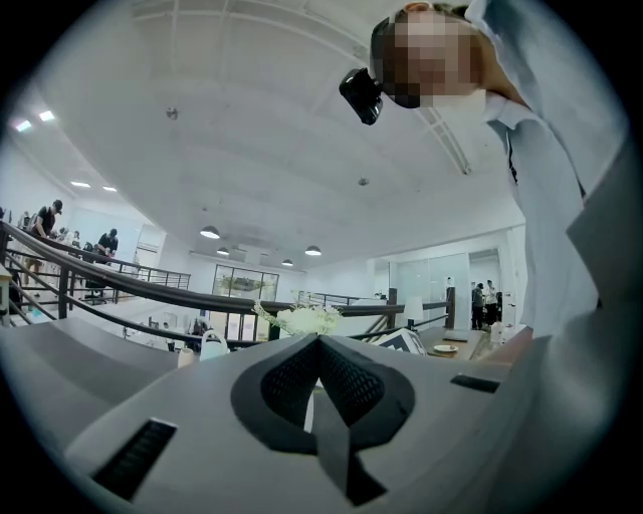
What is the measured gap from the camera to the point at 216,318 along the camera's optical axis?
6.587 m

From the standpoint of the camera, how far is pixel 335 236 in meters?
5.851

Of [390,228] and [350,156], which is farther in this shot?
[390,228]

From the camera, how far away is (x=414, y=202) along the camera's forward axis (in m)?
3.238

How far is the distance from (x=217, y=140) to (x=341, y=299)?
18.761ft

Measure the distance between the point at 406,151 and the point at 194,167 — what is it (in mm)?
4776

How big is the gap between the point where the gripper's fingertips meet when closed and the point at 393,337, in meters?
0.136

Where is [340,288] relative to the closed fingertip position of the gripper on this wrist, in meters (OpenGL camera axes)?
(0.653, -1.113, -5.484)

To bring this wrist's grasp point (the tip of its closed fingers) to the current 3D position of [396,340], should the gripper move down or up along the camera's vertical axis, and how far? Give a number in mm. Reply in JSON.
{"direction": "down", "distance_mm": 63}

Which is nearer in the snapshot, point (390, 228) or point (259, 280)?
point (390, 228)

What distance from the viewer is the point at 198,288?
5.754 m

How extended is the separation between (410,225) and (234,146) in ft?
14.001

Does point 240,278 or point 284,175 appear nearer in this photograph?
point 284,175

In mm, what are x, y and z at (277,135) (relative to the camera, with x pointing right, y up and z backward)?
(-815, 2247, -2268)

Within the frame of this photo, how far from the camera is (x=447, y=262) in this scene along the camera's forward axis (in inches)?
152.74

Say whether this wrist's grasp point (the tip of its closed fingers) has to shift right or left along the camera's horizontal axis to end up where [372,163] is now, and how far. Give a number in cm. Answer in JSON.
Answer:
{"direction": "right", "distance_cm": 101.7}

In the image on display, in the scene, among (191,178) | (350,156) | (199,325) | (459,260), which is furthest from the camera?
(199,325)

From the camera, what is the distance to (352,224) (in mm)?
5054

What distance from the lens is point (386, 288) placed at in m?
5.354

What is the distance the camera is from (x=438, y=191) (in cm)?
272.9

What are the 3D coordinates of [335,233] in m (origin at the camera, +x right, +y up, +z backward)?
(0.497, 0.960, -5.913)

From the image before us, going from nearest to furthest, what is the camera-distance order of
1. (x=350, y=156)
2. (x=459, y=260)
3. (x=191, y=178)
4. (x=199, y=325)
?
1. (x=350, y=156)
2. (x=191, y=178)
3. (x=459, y=260)
4. (x=199, y=325)

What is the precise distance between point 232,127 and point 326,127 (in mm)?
1709

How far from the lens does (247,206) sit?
176.20 inches

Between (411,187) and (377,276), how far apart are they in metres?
3.580

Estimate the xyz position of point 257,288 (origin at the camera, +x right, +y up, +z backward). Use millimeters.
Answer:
(-3113, -1495, -6896)

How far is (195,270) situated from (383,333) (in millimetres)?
7921
